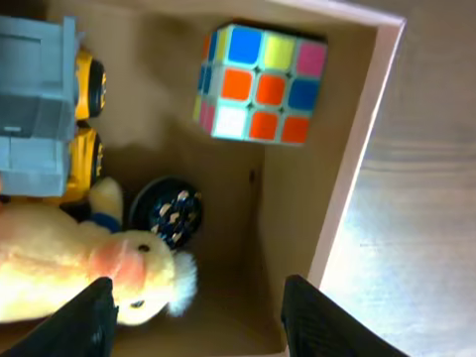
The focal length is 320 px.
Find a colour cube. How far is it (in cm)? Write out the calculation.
Pixel: (261, 84)
Opposite edges: (249, 140), (269, 30)
Size in the image = √((269 - 249)² + (140 - 30)²) = 112 px
Physical size ≈ 5.6 cm
Distance = focal length · physical size / size in the image = 320 · 5.6 / 112 = 16.0 cm
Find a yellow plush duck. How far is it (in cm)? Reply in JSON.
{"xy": [43, 273], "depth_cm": 15.5}
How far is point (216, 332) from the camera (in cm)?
19.9
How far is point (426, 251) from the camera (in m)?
0.314
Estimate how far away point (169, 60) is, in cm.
21.2
